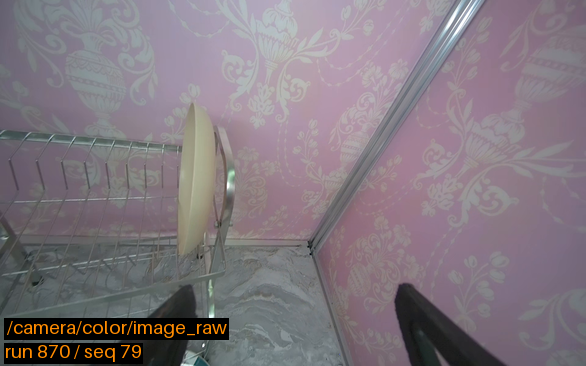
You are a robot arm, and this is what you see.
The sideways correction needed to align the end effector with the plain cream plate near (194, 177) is 0.099 metres left.
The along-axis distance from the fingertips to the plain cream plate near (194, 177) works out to 0.127 metres.
